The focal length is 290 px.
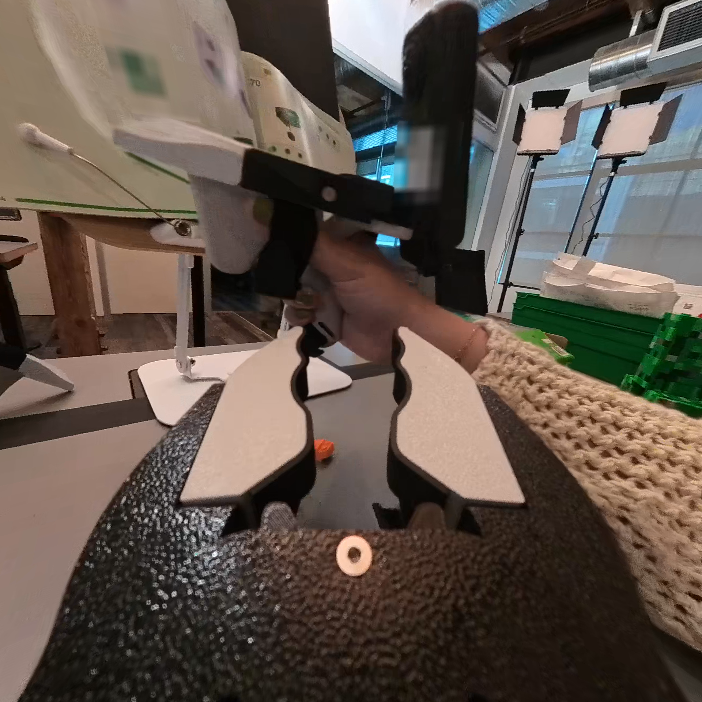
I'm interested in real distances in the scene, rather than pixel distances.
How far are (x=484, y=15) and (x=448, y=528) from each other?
11.562ft

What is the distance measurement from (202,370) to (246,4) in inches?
15.20

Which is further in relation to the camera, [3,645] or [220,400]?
[3,645]

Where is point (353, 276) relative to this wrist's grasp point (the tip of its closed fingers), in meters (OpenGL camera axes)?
(0.001, 0.034, -0.028)

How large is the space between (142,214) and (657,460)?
34.5 centimetres

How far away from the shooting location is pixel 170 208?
229mm

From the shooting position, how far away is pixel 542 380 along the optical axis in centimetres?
17.4

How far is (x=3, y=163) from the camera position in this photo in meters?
0.176

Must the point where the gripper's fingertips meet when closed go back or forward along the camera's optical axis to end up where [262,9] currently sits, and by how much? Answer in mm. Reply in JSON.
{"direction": "forward", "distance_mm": 166}

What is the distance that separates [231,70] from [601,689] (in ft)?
1.279

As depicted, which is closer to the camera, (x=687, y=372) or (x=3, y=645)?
(x=3, y=645)

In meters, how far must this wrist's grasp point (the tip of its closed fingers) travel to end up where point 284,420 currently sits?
0.072

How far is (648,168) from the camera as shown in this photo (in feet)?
10.162

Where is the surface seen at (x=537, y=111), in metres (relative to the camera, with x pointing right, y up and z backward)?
(1.053, 1.353, -1.665)

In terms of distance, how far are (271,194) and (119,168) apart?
0.539 feet

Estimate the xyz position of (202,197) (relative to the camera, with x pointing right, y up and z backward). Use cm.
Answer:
(-6.8, 7.0, -13.5)

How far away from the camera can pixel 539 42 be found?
3307 mm

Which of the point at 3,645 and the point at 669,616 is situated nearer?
the point at 3,645

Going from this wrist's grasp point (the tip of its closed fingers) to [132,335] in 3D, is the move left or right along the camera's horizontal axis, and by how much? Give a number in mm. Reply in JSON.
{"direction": "left", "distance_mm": 1883}

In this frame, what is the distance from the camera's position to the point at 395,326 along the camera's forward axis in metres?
0.187

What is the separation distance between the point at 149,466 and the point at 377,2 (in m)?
3.630

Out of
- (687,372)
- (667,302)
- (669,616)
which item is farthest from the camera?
(667,302)

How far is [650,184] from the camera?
3.089 m

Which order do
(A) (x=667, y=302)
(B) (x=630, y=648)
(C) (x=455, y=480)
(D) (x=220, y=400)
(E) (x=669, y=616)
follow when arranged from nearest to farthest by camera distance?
(B) (x=630, y=648)
(C) (x=455, y=480)
(D) (x=220, y=400)
(E) (x=669, y=616)
(A) (x=667, y=302)

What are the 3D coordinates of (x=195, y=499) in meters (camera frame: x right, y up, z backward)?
(-0.033, -0.031, -0.061)

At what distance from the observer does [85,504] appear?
0.588ft

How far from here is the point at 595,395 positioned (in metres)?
0.162
